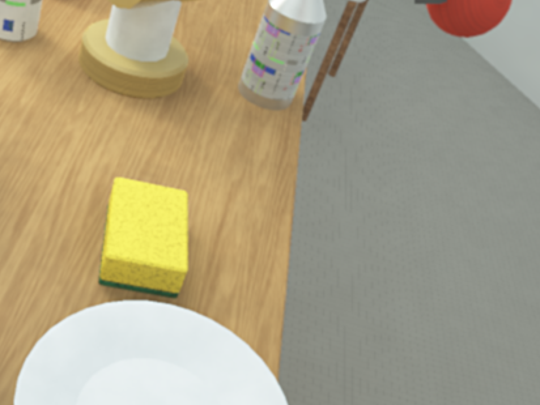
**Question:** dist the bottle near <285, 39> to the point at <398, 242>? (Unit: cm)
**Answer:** approx 141.2 cm

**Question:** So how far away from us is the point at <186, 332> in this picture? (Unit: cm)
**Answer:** Roughly 61.0 cm from the viewpoint.

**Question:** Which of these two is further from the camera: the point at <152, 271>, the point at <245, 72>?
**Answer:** Farther: the point at <245, 72>

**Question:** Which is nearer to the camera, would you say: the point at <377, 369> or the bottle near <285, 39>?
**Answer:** Going with the bottle near <285, 39>.

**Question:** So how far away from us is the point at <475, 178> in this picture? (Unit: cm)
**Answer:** The camera is 263.1 cm from the point at <475, 178>.

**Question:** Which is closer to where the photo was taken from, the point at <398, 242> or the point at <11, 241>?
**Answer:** The point at <11, 241>.

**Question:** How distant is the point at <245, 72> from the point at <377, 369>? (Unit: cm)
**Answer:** Just about 107.0 cm.

